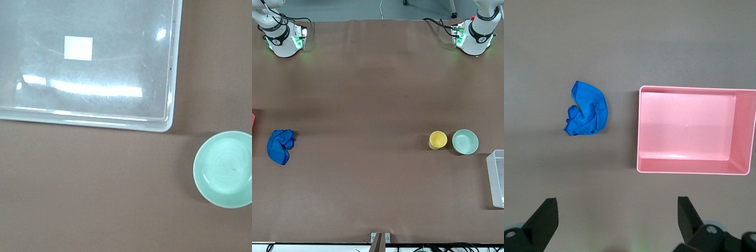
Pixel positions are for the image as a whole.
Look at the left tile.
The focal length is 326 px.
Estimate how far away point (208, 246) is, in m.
0.57
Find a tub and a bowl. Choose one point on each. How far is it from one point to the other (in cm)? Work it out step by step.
Tub: at (109, 52), depth ≈ 51.8 cm
Bowl: at (232, 168), depth ≈ 54.2 cm
Offset across the image ≈ 27.4 cm
Depth offset = 54.2 - 51.8 = 2.4 cm
Straight-line distance = √(offset across the image² + depth offset²) = √(27.4² + 2.4²) = 27.5 cm
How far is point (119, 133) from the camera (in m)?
0.54
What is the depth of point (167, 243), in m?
0.57
